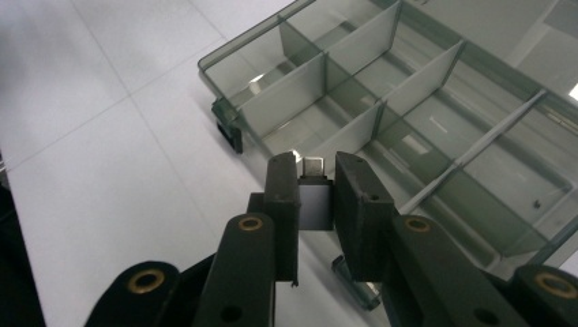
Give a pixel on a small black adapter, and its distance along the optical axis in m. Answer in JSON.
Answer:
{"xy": [314, 200], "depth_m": 0.092}

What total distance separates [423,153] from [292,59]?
12.0cm

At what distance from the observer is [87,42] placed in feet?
0.902

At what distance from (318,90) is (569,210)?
15.7cm

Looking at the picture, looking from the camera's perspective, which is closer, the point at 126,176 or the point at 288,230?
the point at 288,230

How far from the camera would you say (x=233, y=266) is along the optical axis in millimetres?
56

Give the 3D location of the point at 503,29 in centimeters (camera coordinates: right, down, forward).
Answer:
(15.9, -9.9, 21.7)

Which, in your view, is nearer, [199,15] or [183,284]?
[183,284]

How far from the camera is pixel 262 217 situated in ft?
0.233

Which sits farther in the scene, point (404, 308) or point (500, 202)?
point (500, 202)

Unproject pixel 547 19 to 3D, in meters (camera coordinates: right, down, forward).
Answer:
(0.189, -0.105, 0.215)

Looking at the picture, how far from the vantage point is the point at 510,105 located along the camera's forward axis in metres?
0.190

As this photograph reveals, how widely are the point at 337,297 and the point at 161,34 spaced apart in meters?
0.259

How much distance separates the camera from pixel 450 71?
0.187 m

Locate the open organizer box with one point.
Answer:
(409,116)

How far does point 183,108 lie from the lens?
0.227 m

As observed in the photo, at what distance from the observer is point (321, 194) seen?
0.302 ft

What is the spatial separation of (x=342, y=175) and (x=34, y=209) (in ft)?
0.759

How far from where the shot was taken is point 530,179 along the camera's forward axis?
0.169 metres
